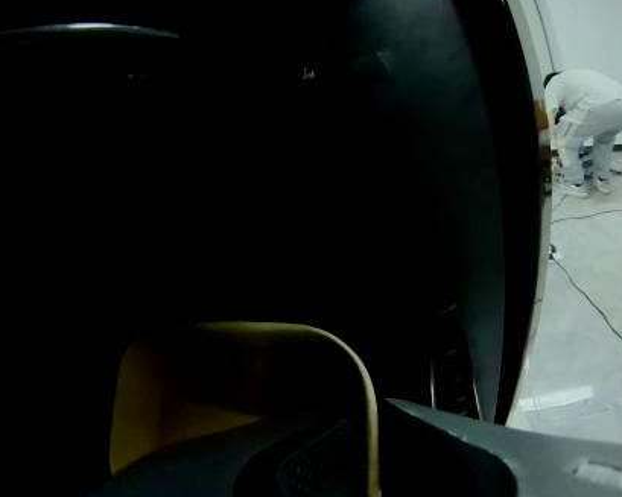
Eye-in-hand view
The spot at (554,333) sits 52cm from the camera.
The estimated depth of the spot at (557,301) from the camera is 61cm.
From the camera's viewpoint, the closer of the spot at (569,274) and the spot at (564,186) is the spot at (569,274).
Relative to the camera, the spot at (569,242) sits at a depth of 79cm.
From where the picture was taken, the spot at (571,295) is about 58cm away.
